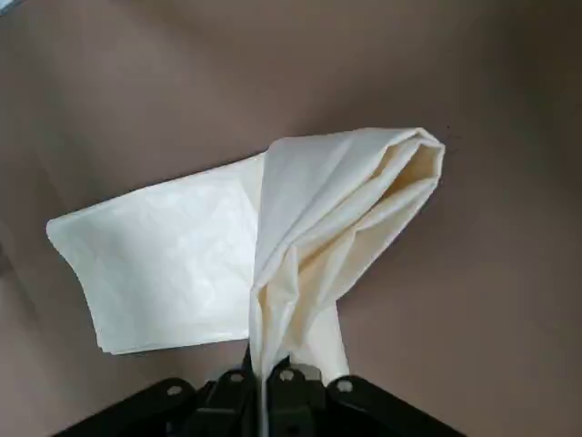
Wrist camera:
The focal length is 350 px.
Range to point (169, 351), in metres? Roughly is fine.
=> 0.55 metres
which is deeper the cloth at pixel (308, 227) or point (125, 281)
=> point (125, 281)
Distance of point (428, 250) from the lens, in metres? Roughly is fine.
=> 0.43 metres
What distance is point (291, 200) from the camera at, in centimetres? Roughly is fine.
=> 15 centimetres
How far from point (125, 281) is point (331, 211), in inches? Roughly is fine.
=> 19 inches
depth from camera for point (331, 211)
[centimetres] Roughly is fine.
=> 14 centimetres
